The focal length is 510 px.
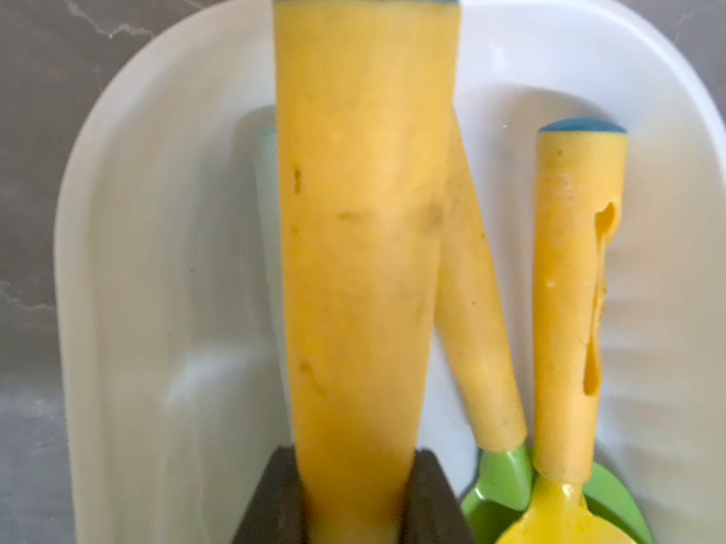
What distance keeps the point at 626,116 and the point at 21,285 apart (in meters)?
0.18

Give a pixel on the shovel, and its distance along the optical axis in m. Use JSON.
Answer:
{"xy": [361, 234], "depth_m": 0.073}

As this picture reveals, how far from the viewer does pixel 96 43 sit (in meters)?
0.15

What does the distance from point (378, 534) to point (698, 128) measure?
0.415 ft

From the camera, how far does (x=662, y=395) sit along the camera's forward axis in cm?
17.2

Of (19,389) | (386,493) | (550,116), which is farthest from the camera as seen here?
(550,116)

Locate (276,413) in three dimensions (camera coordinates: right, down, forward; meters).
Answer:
(-0.026, 0.039, 0.162)

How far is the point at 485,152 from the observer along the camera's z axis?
18.2cm

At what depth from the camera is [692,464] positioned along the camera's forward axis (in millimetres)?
169

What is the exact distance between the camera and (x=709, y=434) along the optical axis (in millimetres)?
162

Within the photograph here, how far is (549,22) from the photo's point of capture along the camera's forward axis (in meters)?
0.13

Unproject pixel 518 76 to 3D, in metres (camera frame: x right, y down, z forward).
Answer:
(0.049, -0.058, 0.157)

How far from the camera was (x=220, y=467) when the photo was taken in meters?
0.16

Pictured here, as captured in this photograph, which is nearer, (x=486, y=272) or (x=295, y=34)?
(x=295, y=34)

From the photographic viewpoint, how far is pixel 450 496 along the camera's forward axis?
8.7cm

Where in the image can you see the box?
(131,261)

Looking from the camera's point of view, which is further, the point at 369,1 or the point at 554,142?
the point at 554,142

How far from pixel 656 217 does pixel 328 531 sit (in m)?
0.13

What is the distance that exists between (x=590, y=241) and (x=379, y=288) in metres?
0.10
